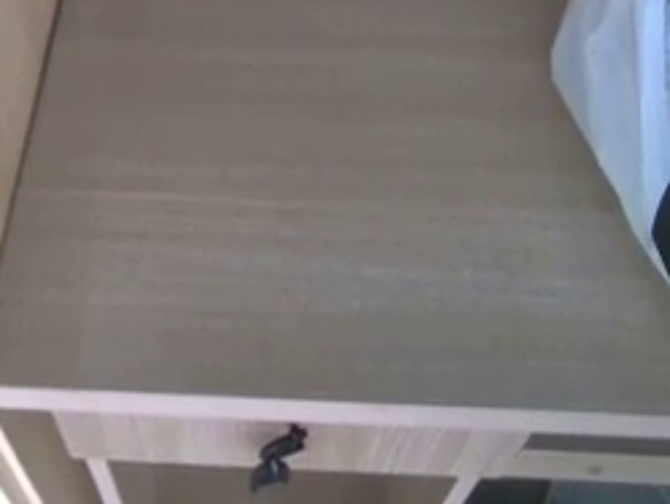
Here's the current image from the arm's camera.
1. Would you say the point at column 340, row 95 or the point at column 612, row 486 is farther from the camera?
The point at column 612, row 486
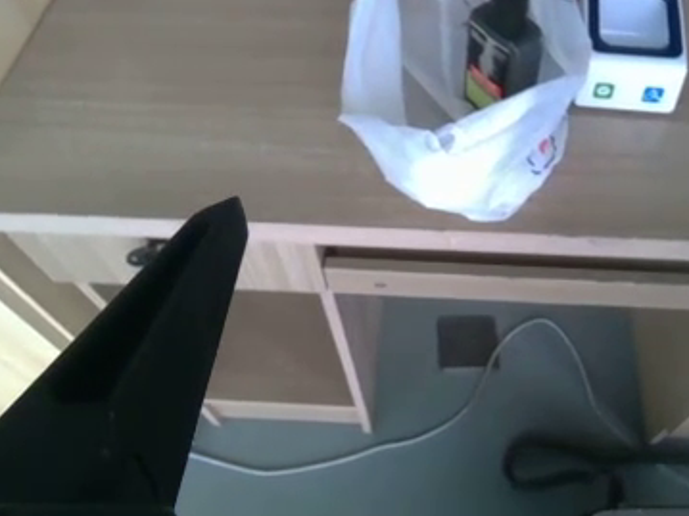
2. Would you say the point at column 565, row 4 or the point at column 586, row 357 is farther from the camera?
The point at column 586, row 357
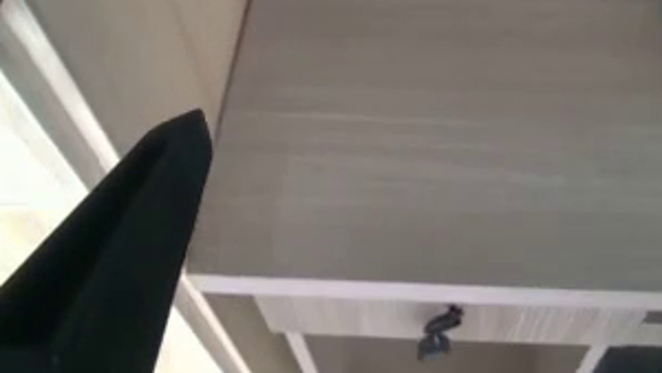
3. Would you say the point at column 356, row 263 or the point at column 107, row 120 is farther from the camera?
The point at column 356, row 263
